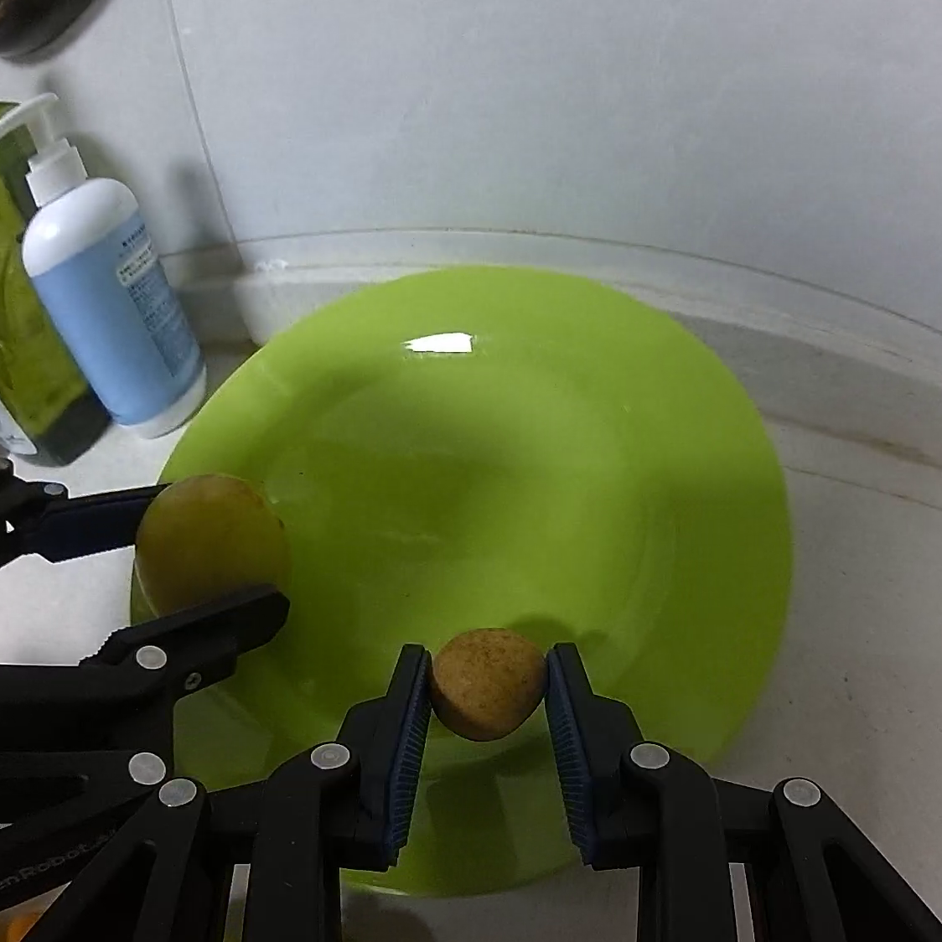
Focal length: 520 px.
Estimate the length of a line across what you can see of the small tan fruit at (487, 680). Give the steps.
True size ≈ 2.5 cm
Edge pixels: (487, 628), (487, 742)
Size in pixels = 742 - 628 = 114 px
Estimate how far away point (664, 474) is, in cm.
15.6
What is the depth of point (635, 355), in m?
0.165
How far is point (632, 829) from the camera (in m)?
0.063
